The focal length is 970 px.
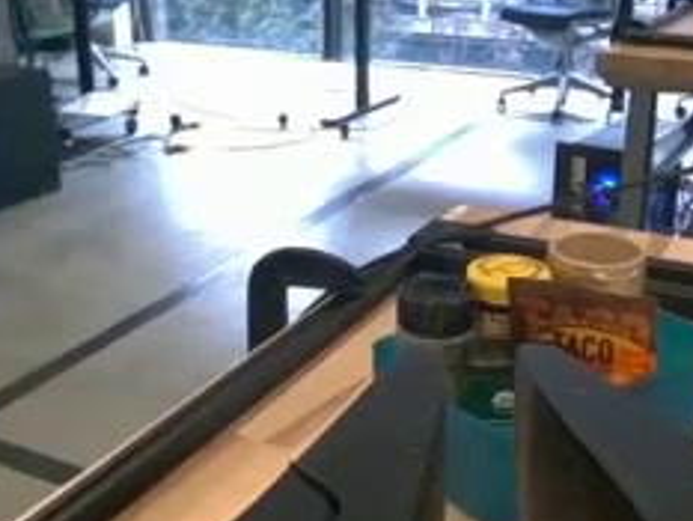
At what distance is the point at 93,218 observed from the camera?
3.684 metres

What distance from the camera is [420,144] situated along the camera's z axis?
14.875ft

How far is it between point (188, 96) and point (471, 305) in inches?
192.34

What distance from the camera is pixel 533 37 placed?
16.770 feet

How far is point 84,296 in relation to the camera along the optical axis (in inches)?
118.12

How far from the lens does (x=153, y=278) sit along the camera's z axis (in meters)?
3.145

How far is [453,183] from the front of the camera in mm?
3953

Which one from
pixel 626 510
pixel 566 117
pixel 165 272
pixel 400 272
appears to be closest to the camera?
pixel 626 510

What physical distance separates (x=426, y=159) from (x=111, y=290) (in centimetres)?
175.5

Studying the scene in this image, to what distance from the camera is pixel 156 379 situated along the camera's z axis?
8.199 ft

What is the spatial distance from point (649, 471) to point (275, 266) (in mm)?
707

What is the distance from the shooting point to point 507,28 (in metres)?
5.162

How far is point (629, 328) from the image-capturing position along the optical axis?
0.514 metres

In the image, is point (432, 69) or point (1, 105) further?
point (432, 69)

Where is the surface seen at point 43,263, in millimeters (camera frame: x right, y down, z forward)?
(-1005, 7, 3271)

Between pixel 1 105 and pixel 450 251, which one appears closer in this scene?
pixel 450 251

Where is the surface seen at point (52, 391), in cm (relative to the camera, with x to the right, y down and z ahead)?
(-73.0, 32.5, 246.0)

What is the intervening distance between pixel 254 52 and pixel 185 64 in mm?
418

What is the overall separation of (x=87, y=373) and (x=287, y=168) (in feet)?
6.073

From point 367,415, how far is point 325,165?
164.45 inches

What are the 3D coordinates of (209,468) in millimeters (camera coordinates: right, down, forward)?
(-79, 121, 572)

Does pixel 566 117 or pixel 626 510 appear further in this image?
pixel 566 117

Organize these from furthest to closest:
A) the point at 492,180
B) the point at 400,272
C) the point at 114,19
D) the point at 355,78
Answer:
the point at 114,19, the point at 355,78, the point at 492,180, the point at 400,272
